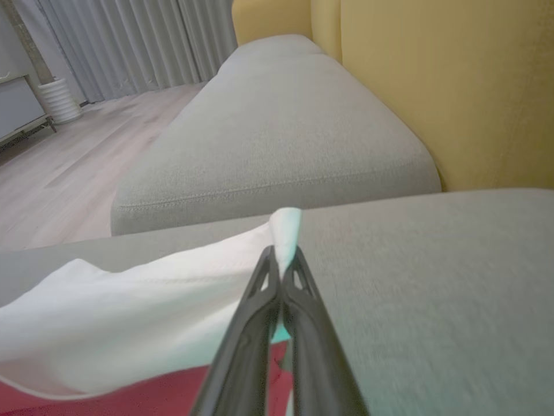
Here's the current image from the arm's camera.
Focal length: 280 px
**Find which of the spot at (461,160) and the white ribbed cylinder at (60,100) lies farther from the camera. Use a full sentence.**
Given the spot at (461,160) and the white ribbed cylinder at (60,100), the farther one from the lens is the white ribbed cylinder at (60,100).

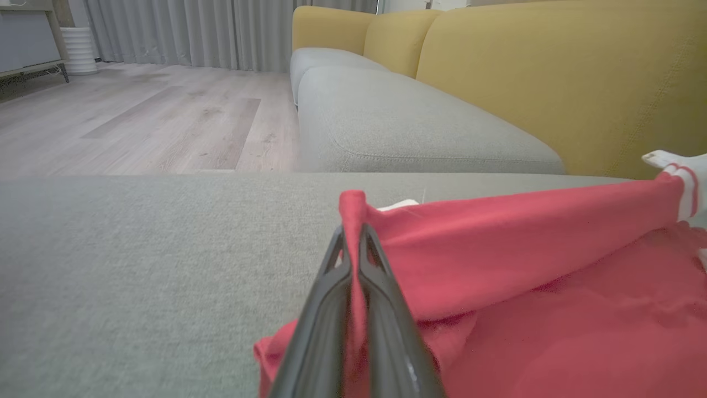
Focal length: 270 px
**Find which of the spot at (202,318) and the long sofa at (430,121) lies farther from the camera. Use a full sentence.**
Given the spot at (202,318) and the long sofa at (430,121), the farther one from the lens is the long sofa at (430,121).

